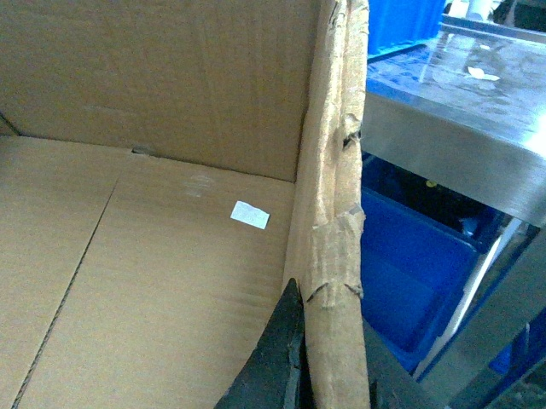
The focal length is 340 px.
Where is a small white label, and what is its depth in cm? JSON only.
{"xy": [245, 213], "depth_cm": 28.9}
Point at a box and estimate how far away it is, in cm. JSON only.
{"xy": [164, 112], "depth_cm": 26.6}
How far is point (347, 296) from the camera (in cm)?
6.8
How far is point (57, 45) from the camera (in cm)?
22.7
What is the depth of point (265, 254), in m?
0.270
